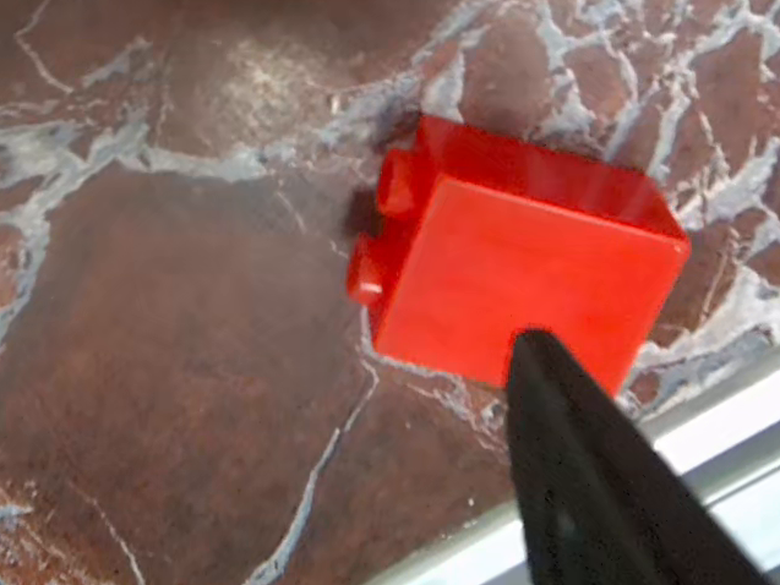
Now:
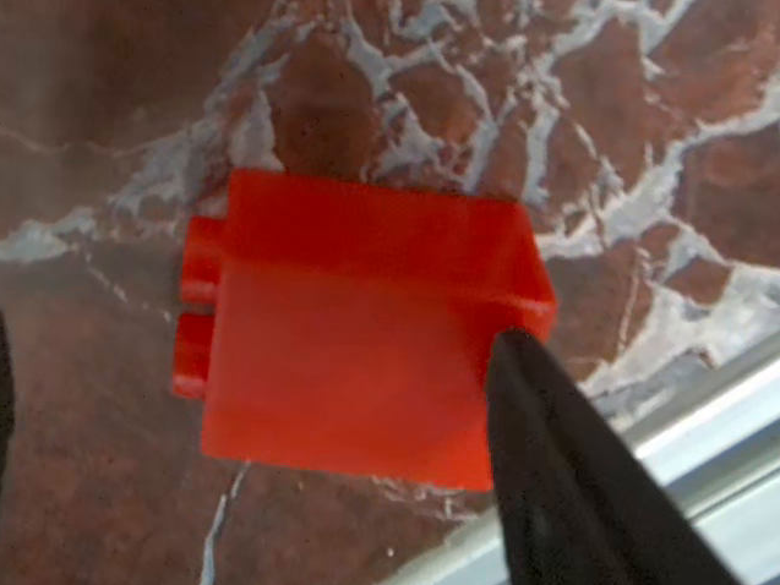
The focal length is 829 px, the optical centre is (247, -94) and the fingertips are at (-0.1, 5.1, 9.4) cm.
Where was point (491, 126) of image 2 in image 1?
[635, 106]
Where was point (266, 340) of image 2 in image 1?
[452, 255]
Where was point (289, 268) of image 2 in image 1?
[486, 189]
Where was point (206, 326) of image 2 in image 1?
[405, 235]
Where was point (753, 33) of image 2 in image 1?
out of view
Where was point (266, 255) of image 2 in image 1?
[465, 177]
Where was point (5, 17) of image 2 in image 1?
out of view
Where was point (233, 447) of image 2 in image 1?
[404, 351]
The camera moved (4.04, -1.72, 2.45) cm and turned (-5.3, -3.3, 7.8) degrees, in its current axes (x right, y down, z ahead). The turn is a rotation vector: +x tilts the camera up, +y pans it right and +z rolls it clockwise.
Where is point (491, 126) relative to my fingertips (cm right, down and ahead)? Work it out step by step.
Match in image 1: (635, 106)
Lens distortion: small
Without the rotation = (635, 106) rotated by (5.3, 3.3, -7.8) degrees = (707, -27)
Parallax in x = 707 - 491 = 216 px
Pixels from centre = 707 - 247 = 460 px
Depth = (focal length · move right - pixels from centre · move ahead) / parallax = (829 · 4.04 - 460 · 2.45) / 216 = (3349.16 - 1127) / 216 = 2222.16 / 216 = 10.3 cm
Right of the camera = (x - centre x) · depth / focal length = (491 - 247) · 10.3 / 829 = 3.0 cm
Down from the camera = (y - centre y) · depth / focal length = (126 - (-94)) · 10.3 / 829 = 2.7 cm
From the fingertips = (right, down, depth) - fingertips = (3.0, 2.7, 10.3) - (-0.1, 5.1, 9.4) = (3.1, -2.4, 0.9) cm
If I closed now, would that point be between the fingertips? no
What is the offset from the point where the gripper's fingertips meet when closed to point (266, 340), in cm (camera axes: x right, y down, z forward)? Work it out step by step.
Match in image 1: (452, 255)
Lens distortion: small
Without the rotation = (452, 255) rotated by (5.3, 3.3, -7.8) degrees = (536, 140)
Parallax in x = 536 - 266 = 270 px
Pixels from centre = 536 - 247 = 289 px
Depth = (focal length · move right - pixels from centre · move ahead) / parallax = (829 · 4.04 - 289 · 2.45) / 270 = (3349.16 - 708.05) / 270 = 2641.11 / 270 = 9.8 cm
Right of the camera ≈ 0.2 cm
Down from the camera ≈ 4.8 cm
From the fingertips = (right, down, depth) - fingertips = (0.2, 4.8, 9.8) - (-0.1, 5.1, 9.4) = (0.3, -0.3, 0.4) cm
If I closed now, would that point be between the fingertips? yes
